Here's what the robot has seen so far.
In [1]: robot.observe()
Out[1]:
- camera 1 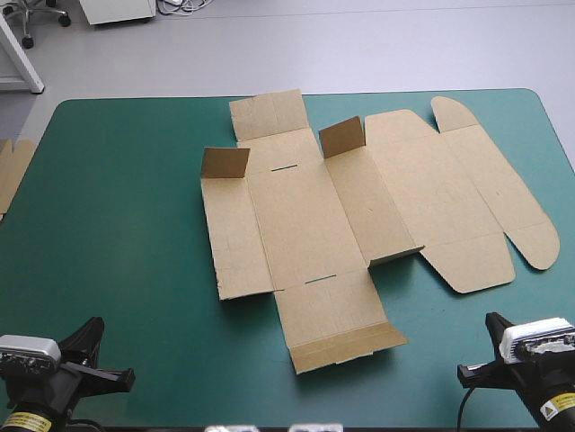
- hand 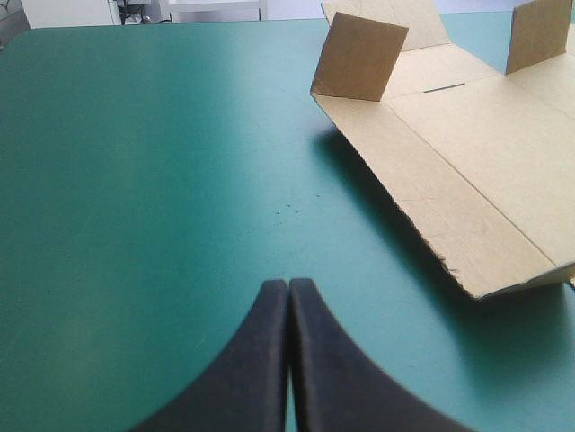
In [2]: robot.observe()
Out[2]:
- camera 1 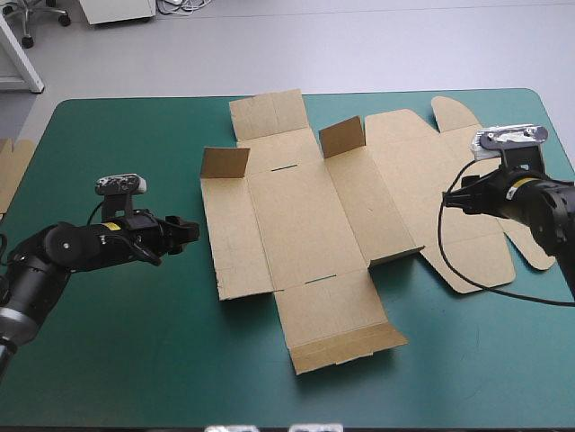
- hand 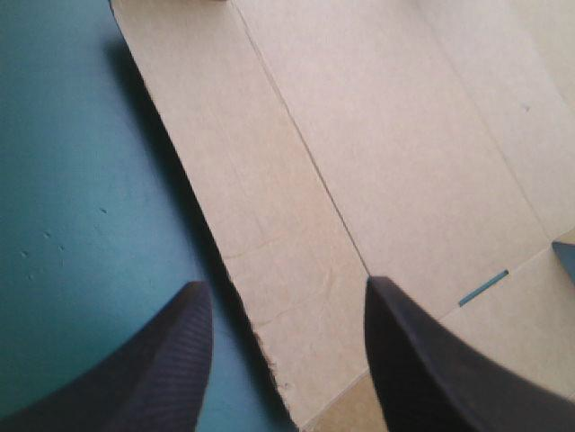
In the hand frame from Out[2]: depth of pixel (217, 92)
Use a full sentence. The distance from the camera to pixel (217, 92) is 11.3 inches.
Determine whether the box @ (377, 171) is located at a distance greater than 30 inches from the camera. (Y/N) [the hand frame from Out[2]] N
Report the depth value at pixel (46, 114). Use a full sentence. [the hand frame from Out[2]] The distance from the camera to pixel (46, 114) is 9.9 inches.
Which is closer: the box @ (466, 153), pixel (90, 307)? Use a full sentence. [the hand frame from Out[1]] Between the box @ (466, 153) and pixel (90, 307), the one more in the foreground is pixel (90, 307).
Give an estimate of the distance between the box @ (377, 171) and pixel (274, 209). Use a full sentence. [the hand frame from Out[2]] distance from the box @ (377, 171) to pixel (274, 209) is roughly 3.6 inches
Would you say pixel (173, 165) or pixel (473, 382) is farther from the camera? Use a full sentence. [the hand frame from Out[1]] Out of pixel (173, 165) and pixel (473, 382), the one further from the camera is pixel (173, 165).
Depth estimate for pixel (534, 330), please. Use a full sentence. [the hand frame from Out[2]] Relative to the camera, pixel (534, 330) sits at a depth of 13.6 inches.
